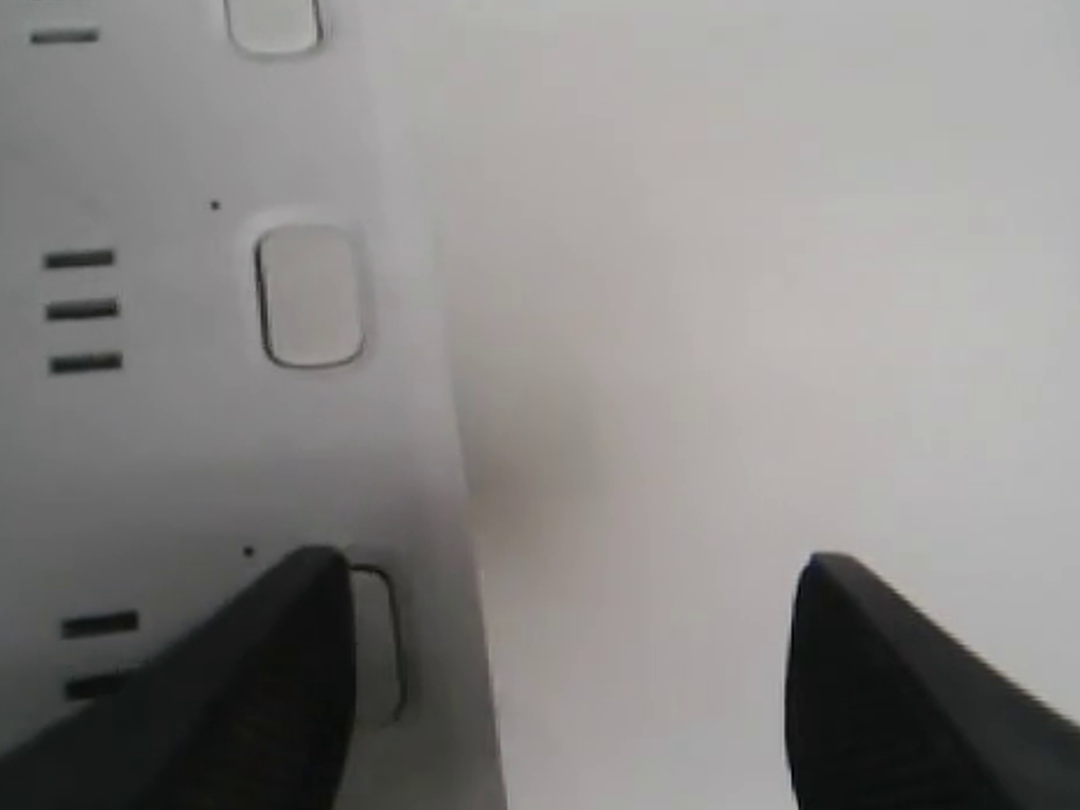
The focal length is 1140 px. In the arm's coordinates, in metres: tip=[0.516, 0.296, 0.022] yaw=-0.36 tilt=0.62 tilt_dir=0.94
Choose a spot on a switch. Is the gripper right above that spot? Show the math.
Switch: pixel (375, 643)
Going straight down, the gripper lands at: (511, 686)
Gap right in the image ≈ -0.020 m
Gap up in the image ≈ 0.005 m
Image right, in the arm's axes = (cos(yaw), sin(yaw)) = (cos(-0.36), sin(-0.36)) = (0.936, -0.352)
Image up, in the arm's axes = (-sin(yaw), cos(yaw)) = (0.352, 0.936)
Move = gap right × image right + gap up × image up = -0.020 × (0.936, -0.352) + 0.005 × (0.352, 0.936) = (-0.017, 0.012) m
Target = tip + move = (0.516, 0.296) + (-0.017, 0.012) = (0.499, 0.308) m
Length of the move = √((-0.017)² + 0.012²) = 0.021 m
Lined up (within 0.02 m)? 0.021 ≥ 0.02, so no
